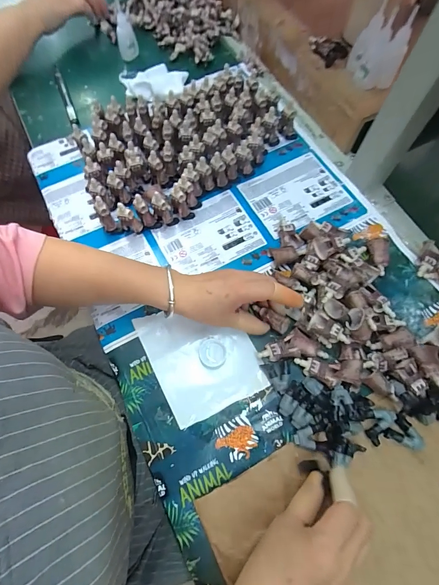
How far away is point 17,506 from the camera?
0.172 m

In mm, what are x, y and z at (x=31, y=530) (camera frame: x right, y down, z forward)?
(-111, 140, 171)

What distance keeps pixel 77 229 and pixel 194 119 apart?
23.9cm

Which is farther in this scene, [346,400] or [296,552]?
[346,400]

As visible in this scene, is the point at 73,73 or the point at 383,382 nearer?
the point at 383,382

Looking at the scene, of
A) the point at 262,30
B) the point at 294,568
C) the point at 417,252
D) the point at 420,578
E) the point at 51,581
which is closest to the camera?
the point at 51,581

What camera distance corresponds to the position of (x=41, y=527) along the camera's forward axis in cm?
17.6

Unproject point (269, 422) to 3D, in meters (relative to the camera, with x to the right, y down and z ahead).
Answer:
(0.055, 0.148, 0.348)

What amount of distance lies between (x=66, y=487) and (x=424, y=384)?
363mm

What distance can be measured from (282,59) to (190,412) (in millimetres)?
563

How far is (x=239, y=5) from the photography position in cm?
57.3

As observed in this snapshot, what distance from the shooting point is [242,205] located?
0.466m

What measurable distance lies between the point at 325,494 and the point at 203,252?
310mm

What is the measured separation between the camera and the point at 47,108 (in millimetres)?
543

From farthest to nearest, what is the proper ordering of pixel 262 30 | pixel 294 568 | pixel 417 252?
pixel 262 30 → pixel 417 252 → pixel 294 568

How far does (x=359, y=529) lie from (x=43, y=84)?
0.791 metres

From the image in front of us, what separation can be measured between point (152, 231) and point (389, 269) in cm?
32.9

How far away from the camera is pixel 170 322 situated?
39.7 cm

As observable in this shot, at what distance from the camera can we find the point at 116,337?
385 mm

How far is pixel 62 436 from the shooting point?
0.718ft

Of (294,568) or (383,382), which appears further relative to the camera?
(383,382)

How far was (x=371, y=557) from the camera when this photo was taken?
29.6 centimetres

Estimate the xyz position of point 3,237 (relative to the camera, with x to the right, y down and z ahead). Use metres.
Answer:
(-0.218, -0.054, 0.303)
